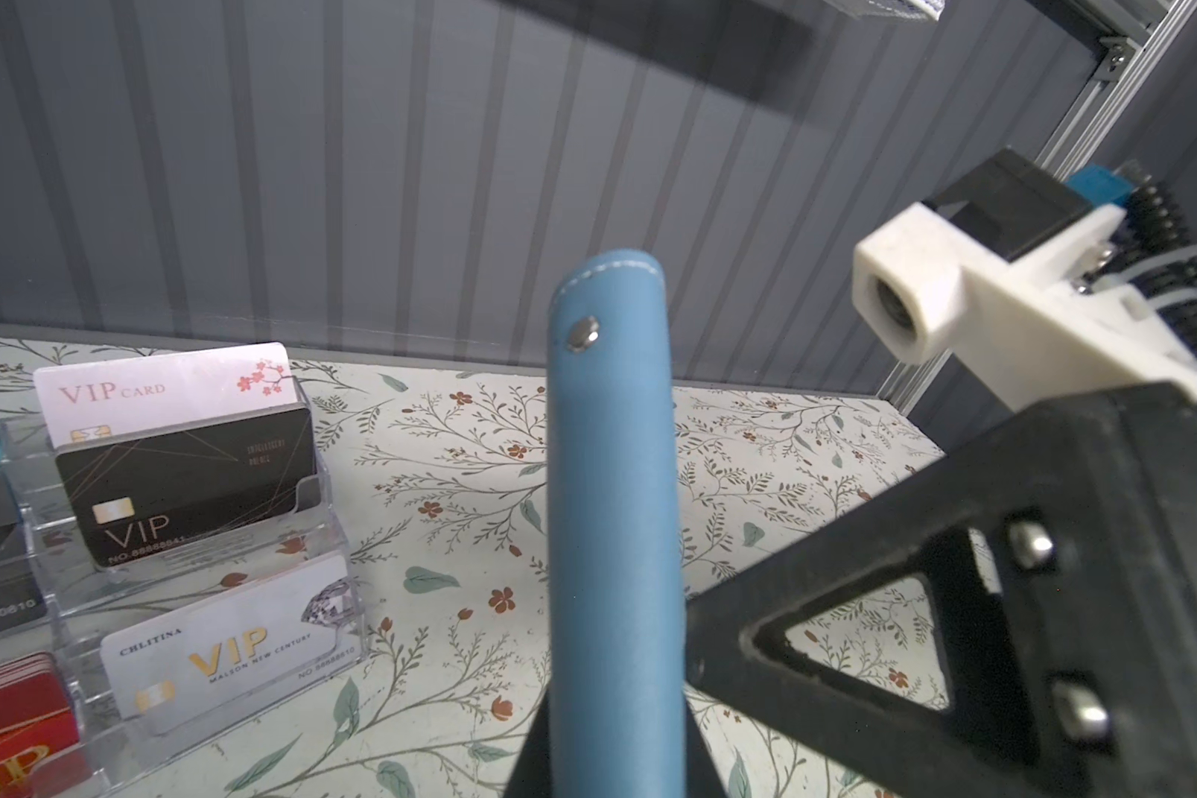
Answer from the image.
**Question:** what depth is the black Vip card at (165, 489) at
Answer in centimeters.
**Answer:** approx. 21 centimeters

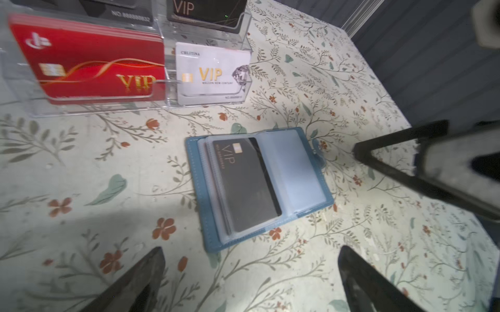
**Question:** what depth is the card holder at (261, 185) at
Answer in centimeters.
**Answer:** approx. 18 centimeters

